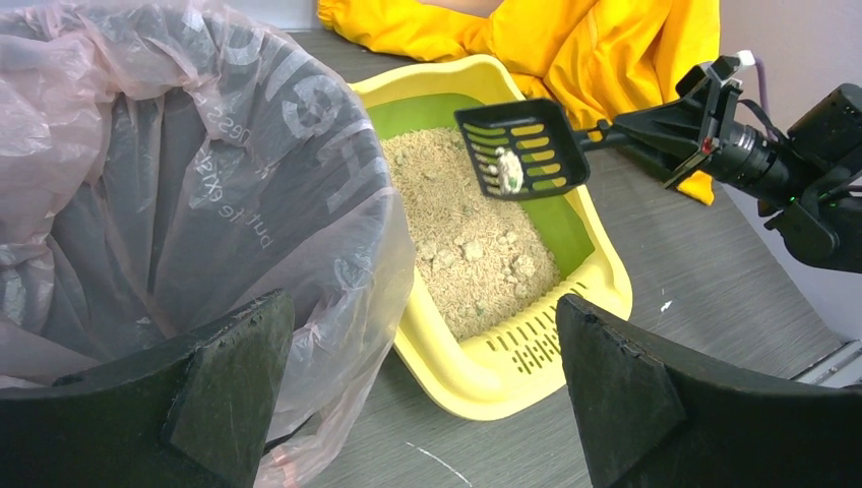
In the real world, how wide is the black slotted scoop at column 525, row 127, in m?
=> My estimate is 0.108 meters.
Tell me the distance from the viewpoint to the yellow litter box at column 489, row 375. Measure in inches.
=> Roughly 14.4 inches.
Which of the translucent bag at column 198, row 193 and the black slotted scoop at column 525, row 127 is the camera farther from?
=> The black slotted scoop is the more distant one.
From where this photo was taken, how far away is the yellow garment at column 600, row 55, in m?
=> I'd estimate 0.655 meters.
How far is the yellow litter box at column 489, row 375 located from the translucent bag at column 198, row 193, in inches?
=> approx 10.2 inches
